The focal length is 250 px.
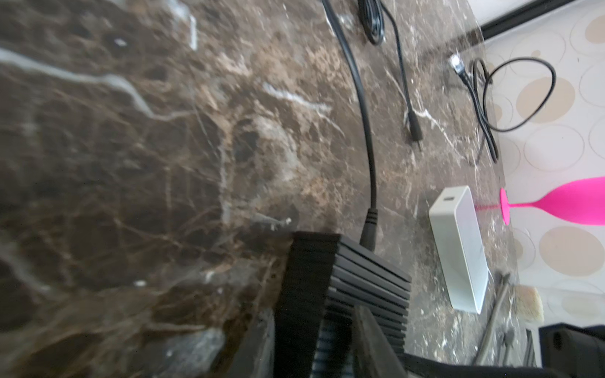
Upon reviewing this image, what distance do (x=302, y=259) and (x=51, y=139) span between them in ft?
0.278

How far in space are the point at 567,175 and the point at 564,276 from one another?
0.709ft

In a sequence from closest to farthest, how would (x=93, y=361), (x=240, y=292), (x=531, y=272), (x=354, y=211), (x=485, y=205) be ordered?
(x=93, y=361) < (x=240, y=292) < (x=354, y=211) < (x=485, y=205) < (x=531, y=272)

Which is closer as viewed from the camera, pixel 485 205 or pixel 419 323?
pixel 419 323

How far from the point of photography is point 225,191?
9.7 centimetres

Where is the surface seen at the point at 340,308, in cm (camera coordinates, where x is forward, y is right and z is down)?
(9.3, 1.4, 4.1)

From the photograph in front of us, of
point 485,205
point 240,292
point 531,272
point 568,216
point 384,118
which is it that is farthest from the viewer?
point 531,272

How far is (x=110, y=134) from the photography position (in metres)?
0.074

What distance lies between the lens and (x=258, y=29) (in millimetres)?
115

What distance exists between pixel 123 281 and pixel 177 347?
0.026 m

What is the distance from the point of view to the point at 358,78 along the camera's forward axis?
168 mm

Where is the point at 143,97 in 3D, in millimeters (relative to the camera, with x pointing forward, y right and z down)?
(81, -51, -28)

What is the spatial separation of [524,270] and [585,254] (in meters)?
0.117

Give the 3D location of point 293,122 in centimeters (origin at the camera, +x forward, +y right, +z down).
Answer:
(12.4, -0.5, -3.1)

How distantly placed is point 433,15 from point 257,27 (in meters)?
0.316

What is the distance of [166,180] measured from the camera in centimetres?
8.3

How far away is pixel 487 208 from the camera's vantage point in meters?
0.411

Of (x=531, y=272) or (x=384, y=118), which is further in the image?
(x=531, y=272)

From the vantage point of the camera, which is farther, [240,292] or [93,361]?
[240,292]

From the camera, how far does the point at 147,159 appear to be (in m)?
0.080

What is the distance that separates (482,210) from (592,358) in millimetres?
317

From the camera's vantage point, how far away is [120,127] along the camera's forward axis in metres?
0.076

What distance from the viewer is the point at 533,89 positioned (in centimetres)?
58.6
